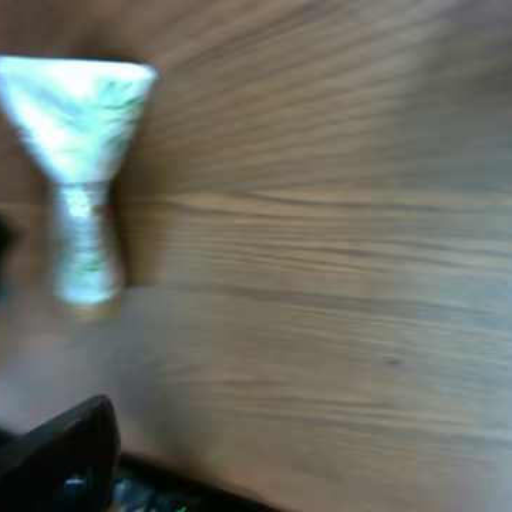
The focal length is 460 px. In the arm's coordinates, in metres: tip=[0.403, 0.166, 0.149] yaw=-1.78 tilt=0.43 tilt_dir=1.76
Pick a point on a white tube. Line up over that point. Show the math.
White tube: pixel (71, 100)
Going straight down, the gripper lands at: (453, 157)
Offset right in the picture: about -0.198 m
Offset up in the picture: about 0.014 m
Picture right, in the arm's axes = (cos(yaw), sin(yaw)) = (cos(-1.78), sin(-1.78)) = (-0.208, -0.978)
Picture up, in the arm's axes = (-sin(yaw), cos(yaw)) = (0.978, -0.208)
Move = offset right * picture right + offset up * picture up = -0.198 * (-0.208, -0.978) + 0.014 * (0.978, -0.208) = (0.055, 0.191) m
New position = tip + move = (0.403, 0.166) + (0.055, 0.191) = (0.458, 0.357) m
Length of the move = sqrt(0.055^2 + 0.191^2) = 0.199 m
Already lined up (within 0.02 m)? 0.199 >= 0.02, so no
